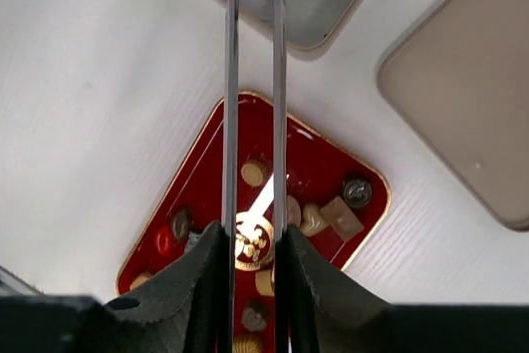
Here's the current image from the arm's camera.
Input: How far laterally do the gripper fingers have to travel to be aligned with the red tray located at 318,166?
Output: Right 5.1 cm
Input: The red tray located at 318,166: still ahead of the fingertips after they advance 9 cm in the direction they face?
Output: Yes
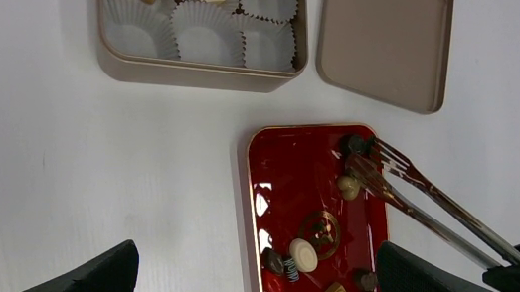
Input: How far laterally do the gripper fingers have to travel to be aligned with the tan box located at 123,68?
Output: Left 11.3 cm
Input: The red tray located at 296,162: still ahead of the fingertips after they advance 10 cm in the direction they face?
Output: Yes
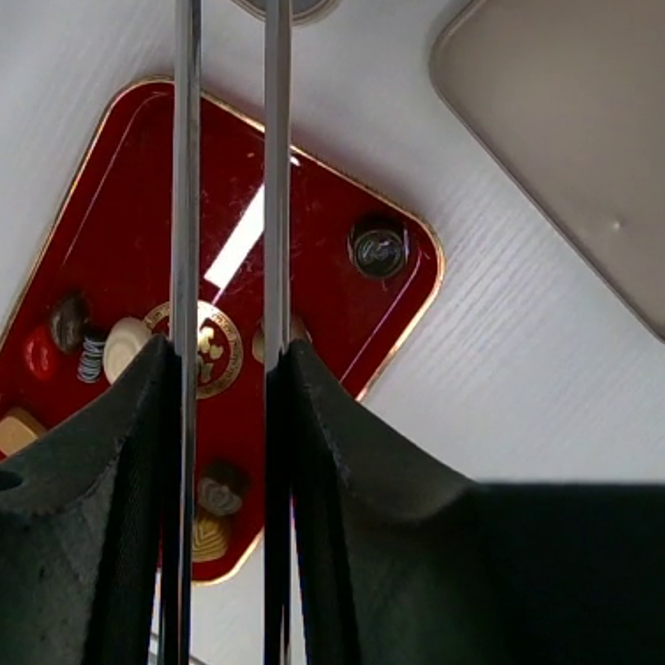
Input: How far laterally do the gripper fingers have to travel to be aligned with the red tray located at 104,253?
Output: Left 6.6 cm
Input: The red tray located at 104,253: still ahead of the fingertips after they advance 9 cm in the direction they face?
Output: Yes
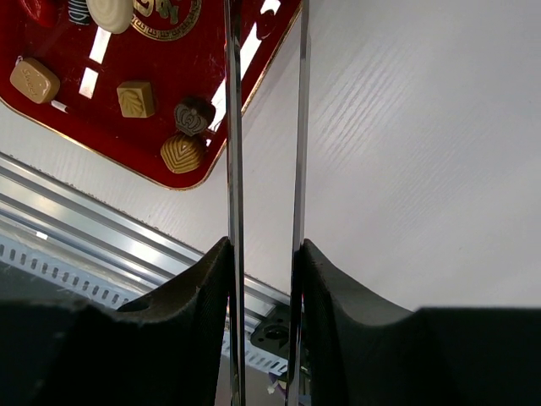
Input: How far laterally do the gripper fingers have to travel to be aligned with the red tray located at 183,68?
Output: Left 5.9 cm
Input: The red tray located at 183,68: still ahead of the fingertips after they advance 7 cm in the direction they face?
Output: Yes
